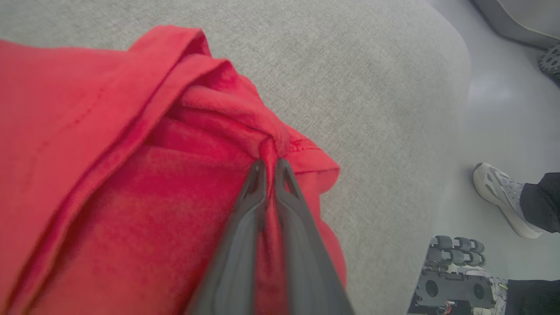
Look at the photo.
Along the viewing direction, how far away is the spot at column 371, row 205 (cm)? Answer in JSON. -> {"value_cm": 14.6}
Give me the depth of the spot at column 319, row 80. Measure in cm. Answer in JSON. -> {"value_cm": 16.9}
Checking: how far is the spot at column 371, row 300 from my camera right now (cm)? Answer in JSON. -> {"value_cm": 12.5}
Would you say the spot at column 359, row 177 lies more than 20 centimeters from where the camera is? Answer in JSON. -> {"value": false}
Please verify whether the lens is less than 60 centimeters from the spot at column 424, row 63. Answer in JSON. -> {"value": true}
